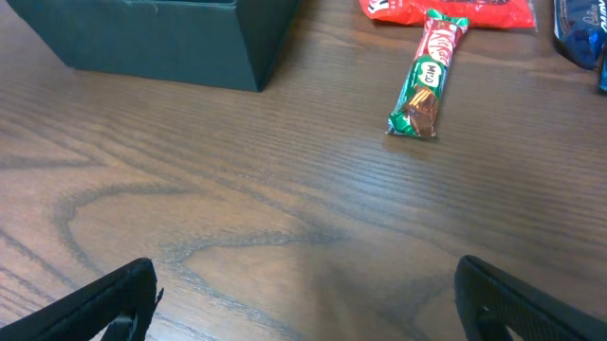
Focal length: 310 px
lens-to-surface at (193, 94) distance = 27.1 centimeters
the surface at (447, 264) depth = 18.1 centimeters
excess range of the surface at (352, 81) relative to the surface at (513, 188) = 6.1 centimeters
real distance the surface at (513, 188) to the surface at (352, 81) = 14.4 centimeters
proximity winner the surface at (131, 15) vs the surface at (352, 289) = The surface at (352, 289)
the surface at (131, 15) ↔ the surface at (331, 77) distance = 16.1 centimeters
distance camera to the surface at (331, 77) = 26.9 centimeters
